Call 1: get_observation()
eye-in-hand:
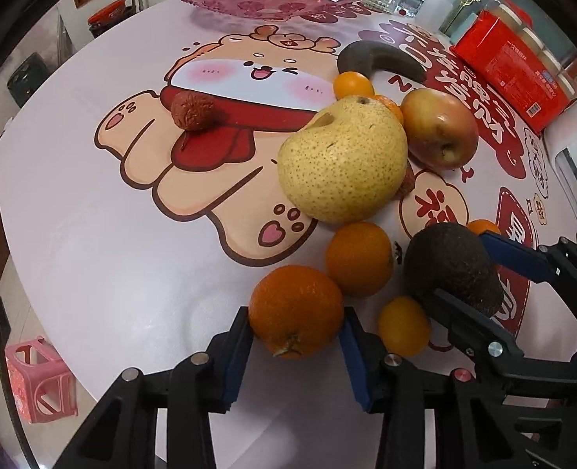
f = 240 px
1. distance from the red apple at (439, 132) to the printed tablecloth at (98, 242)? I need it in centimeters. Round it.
The printed tablecloth at (98, 242) lies at a distance from the red apple at (439, 132) of about 24 cm.
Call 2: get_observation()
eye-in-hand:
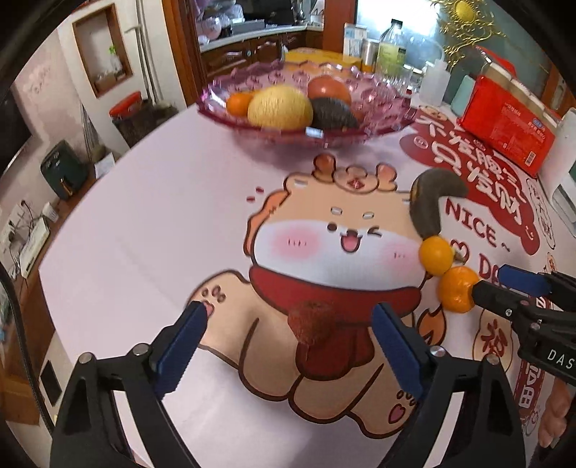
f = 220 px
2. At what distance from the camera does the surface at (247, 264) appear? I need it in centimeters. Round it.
The range from the camera to the surface at (247, 264) is 18 cm.
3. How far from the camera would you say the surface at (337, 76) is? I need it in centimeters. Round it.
Relative to the camera, the surface at (337, 76) sits at a depth of 29 cm.
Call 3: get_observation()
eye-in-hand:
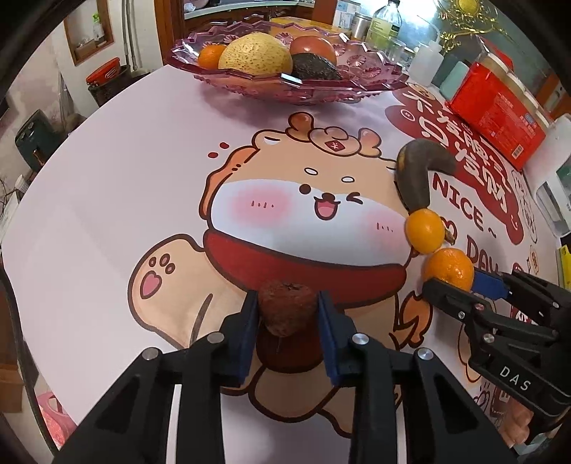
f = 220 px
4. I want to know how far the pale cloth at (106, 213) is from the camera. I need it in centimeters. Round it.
From the viewpoint of this photo, the pale cloth at (106, 213) is 14 cm away.
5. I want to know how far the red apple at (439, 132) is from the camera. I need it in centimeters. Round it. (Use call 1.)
The picture puts the red apple at (439, 132) at a depth of 13 cm.
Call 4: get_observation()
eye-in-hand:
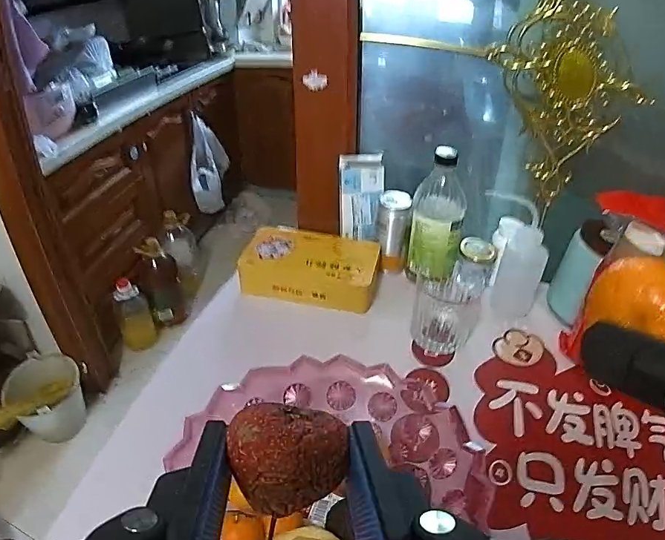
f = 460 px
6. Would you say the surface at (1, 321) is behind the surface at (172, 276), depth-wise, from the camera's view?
No.
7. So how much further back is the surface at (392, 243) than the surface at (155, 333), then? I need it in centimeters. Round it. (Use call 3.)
The front-to-back separation from the surface at (155, 333) back to the surface at (392, 243) is 4 cm.
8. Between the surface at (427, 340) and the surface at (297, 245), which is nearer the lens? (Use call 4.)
Weighing the surface at (297, 245) against the surface at (427, 340) for camera distance, the nearer is the surface at (427, 340).
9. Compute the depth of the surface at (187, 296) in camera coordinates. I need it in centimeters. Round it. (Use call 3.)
The surface at (187, 296) has a depth from the camera of 12 cm.
